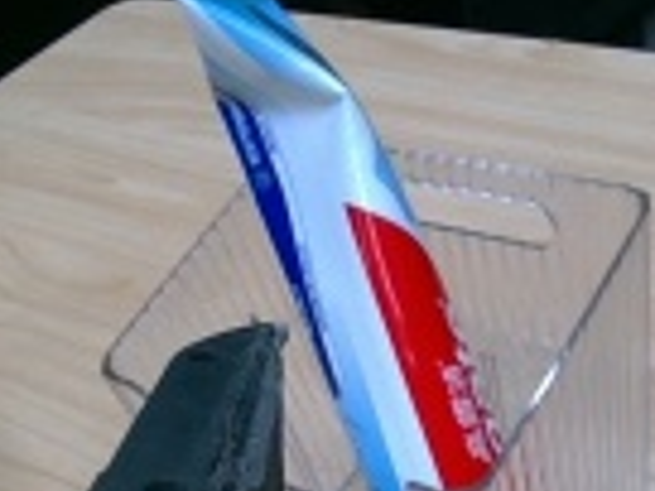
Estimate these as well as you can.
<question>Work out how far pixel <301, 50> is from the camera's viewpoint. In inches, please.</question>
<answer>10.3 in</answer>
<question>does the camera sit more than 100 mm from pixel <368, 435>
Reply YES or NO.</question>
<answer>YES</answer>
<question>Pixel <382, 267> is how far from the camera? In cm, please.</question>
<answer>25.2 cm</answer>
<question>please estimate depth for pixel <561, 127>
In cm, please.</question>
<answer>48.4 cm</answer>
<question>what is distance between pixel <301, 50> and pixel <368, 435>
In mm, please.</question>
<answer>96 mm</answer>
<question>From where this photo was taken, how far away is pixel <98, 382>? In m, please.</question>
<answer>0.423 m</answer>
